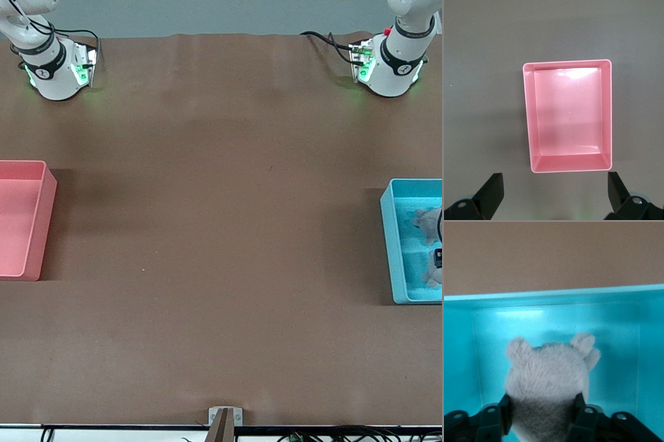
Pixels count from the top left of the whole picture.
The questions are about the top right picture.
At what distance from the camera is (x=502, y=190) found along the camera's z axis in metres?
0.156

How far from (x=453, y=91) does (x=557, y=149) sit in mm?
401

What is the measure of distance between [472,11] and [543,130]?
17.14 inches

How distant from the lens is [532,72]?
571 mm

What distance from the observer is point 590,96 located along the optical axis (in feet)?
1.912

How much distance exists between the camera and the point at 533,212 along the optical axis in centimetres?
67.7

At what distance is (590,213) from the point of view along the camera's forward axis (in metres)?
0.655

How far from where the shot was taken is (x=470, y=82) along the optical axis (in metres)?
0.610

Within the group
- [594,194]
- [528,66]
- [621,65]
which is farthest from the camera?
[594,194]

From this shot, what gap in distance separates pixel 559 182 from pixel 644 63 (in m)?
0.501

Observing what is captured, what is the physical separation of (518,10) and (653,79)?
1.579 ft

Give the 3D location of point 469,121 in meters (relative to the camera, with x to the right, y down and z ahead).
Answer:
(-0.290, 0.042, 0.635)

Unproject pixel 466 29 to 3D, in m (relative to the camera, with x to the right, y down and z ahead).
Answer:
(-0.275, -0.256, 0.580)

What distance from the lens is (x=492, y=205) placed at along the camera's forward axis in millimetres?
133

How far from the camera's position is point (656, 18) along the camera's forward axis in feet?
1.704

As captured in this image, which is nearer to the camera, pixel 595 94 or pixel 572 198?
pixel 595 94

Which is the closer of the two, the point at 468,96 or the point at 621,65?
the point at 621,65
